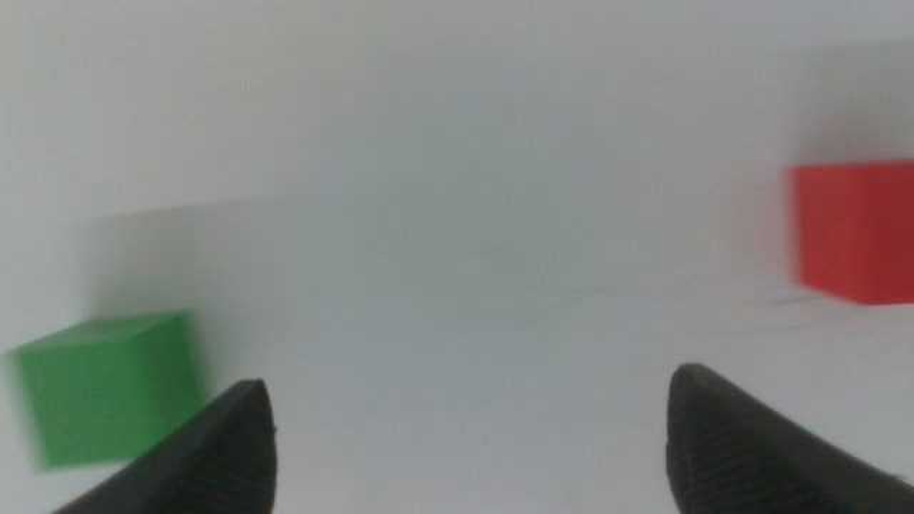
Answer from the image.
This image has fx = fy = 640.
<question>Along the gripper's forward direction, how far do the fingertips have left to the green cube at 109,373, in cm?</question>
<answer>11.4cm</answer>
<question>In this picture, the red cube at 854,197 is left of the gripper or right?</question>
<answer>Right</answer>
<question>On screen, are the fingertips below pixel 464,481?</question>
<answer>No</answer>
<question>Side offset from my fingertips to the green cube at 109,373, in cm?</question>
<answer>13.6cm to the left</answer>
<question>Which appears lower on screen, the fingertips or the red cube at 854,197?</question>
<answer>The fingertips</answer>
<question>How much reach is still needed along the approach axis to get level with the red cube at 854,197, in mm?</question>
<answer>121mm</answer>
